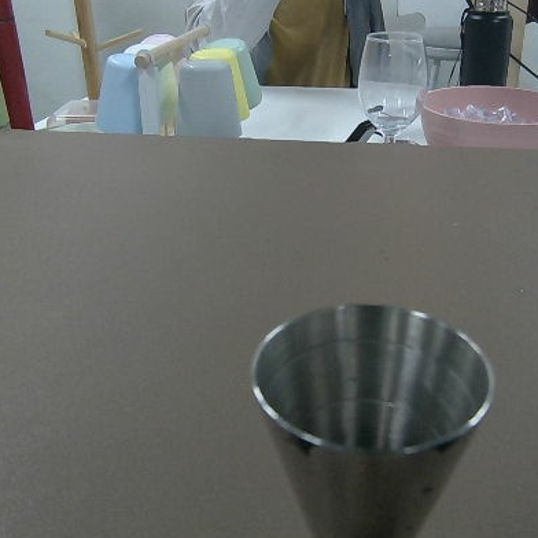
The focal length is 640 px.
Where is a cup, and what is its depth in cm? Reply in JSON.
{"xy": [372, 393], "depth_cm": 15.0}
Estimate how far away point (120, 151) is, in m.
0.61
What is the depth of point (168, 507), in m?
0.23
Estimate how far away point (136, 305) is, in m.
0.36
